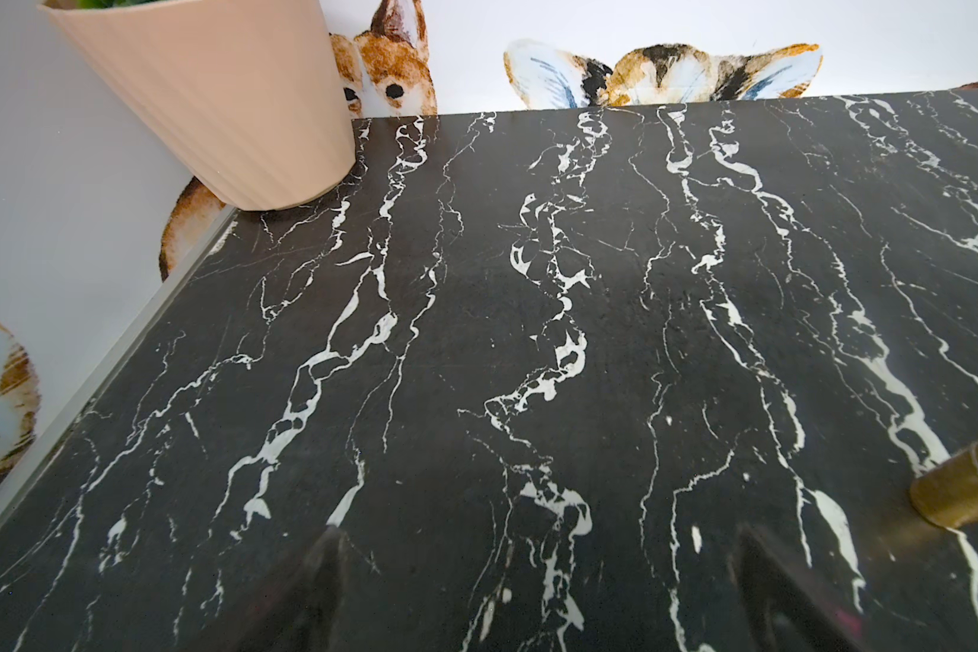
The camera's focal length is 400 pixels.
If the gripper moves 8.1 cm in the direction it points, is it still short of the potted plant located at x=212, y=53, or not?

Yes

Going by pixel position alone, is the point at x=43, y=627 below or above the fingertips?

In the image, the point at x=43, y=627 is below the fingertips.

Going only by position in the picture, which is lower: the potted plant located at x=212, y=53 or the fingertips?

The fingertips are lower in the picture.

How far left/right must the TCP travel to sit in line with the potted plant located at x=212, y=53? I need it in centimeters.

17.7 cm left, approximately.

